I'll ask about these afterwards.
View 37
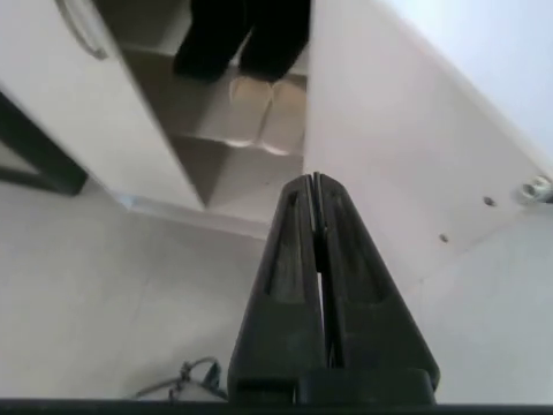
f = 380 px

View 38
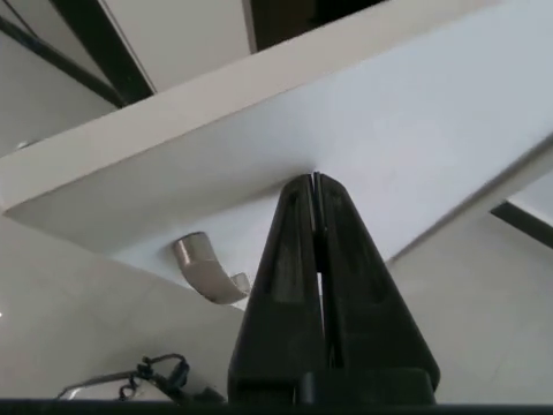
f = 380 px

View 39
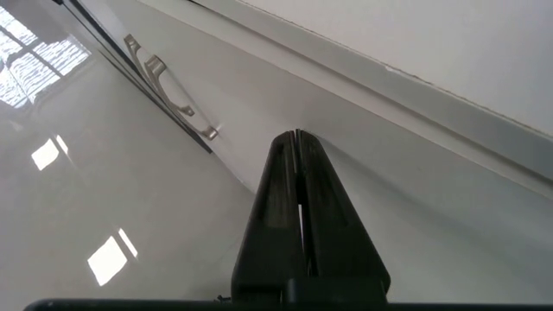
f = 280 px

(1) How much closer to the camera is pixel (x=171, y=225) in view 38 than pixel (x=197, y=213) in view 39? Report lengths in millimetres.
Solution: 780 mm
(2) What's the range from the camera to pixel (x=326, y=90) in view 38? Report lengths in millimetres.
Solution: 128 mm
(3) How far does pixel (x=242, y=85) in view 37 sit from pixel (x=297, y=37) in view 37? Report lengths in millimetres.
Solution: 312 mm
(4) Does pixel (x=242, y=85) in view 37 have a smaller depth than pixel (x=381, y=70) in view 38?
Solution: no
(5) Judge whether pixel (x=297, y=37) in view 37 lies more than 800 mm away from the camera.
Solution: no
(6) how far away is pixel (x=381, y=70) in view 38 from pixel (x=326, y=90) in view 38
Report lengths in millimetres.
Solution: 21 mm
